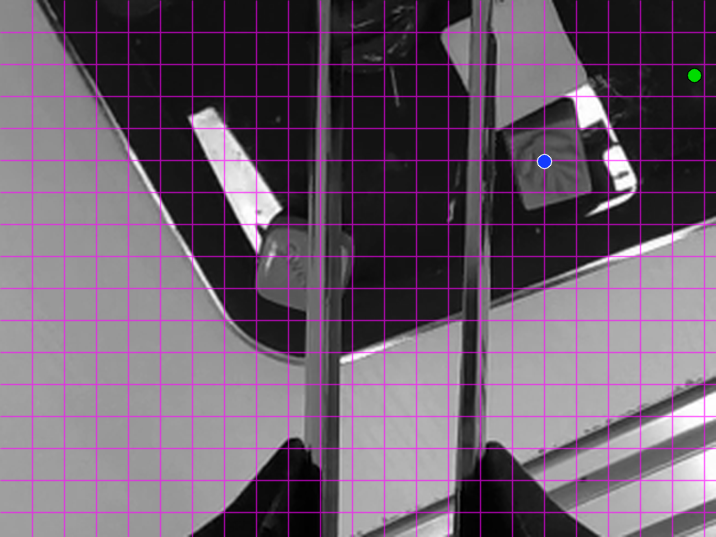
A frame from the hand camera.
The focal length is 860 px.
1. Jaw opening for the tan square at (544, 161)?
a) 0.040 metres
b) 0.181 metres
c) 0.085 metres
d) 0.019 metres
d) 0.019 metres
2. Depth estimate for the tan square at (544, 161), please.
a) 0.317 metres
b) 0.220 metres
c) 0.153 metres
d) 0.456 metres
b) 0.220 metres
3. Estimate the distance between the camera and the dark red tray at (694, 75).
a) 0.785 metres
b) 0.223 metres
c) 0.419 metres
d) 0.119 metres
b) 0.223 metres
